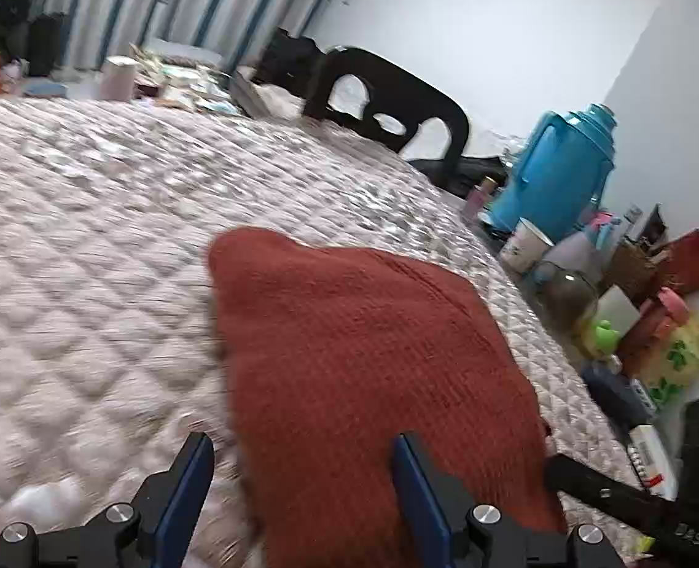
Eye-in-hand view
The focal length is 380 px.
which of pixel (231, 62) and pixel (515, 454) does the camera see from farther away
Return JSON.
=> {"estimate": "pixel (231, 62)"}
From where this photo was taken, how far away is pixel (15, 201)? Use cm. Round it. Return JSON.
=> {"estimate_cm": 18}
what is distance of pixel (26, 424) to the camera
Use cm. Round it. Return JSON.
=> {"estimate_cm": 10}
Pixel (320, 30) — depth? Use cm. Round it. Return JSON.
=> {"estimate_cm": 350}
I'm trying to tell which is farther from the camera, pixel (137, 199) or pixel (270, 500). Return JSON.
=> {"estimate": "pixel (137, 199)"}
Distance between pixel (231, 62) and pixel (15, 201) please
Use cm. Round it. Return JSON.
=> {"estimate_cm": 407}
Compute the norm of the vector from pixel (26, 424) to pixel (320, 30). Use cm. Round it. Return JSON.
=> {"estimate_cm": 446}
